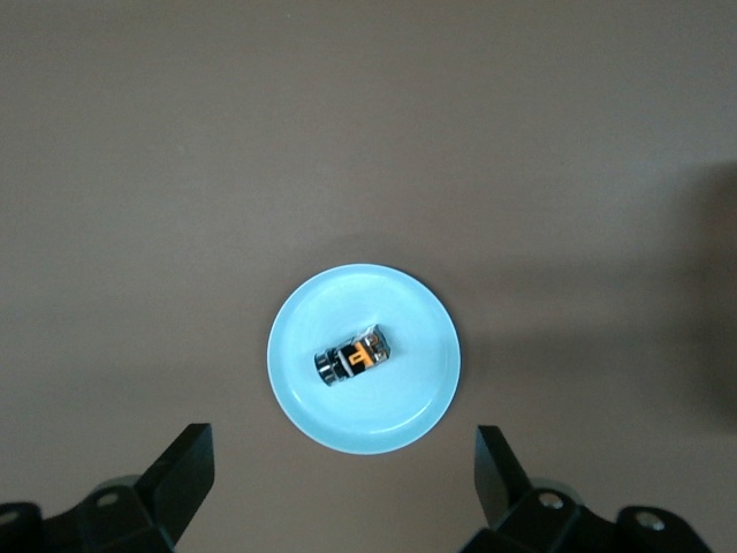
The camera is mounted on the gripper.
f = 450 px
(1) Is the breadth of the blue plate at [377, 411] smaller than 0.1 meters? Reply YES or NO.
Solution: NO
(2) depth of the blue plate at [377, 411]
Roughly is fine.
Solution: Estimated at 45 centimeters.
